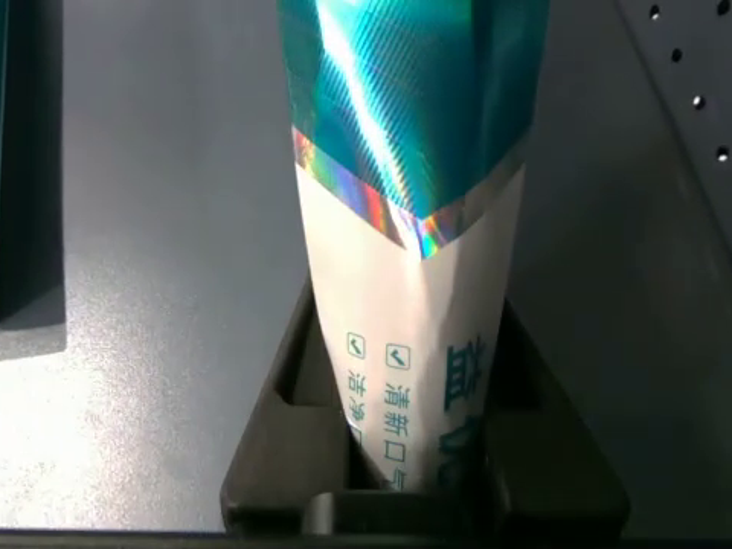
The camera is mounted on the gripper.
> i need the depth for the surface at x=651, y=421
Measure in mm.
The camera sees the surface at x=651, y=421 at a depth of 172 mm.
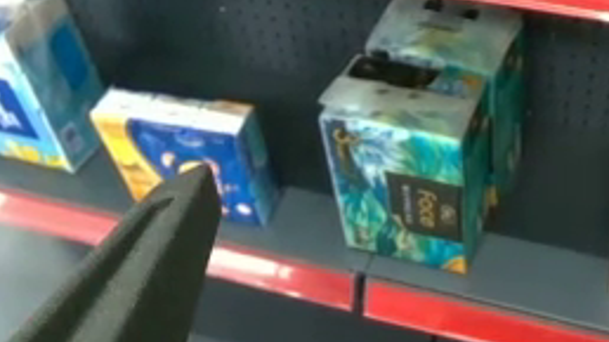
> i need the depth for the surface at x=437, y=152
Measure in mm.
The camera sees the surface at x=437, y=152 at a depth of 667 mm.
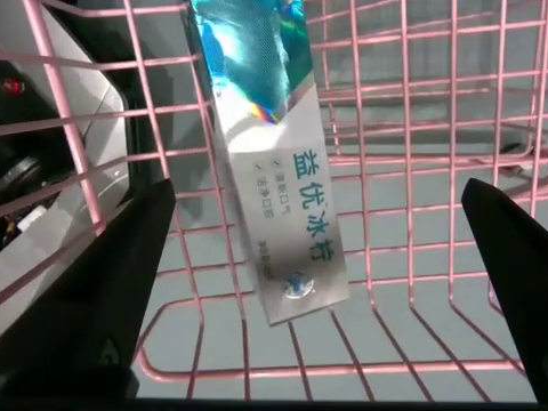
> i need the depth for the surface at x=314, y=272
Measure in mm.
The camera sees the surface at x=314, y=272 at a depth of 166 mm.
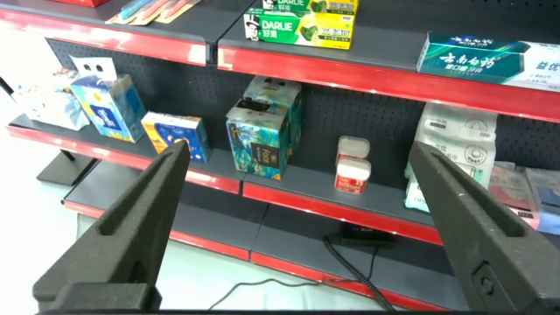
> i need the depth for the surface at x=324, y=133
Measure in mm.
The camera sees the surface at x=324, y=133 at a depth of 904 mm.
